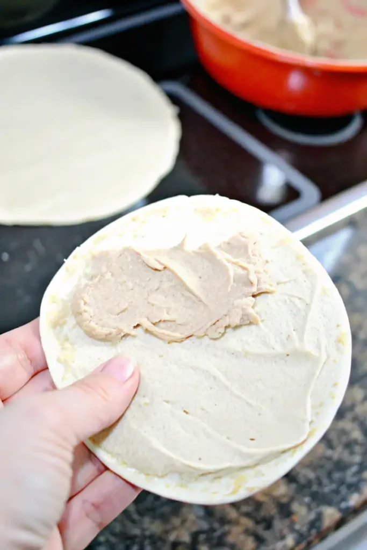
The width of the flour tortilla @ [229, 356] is 6 inches.
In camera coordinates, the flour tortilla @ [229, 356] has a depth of 14 inches.
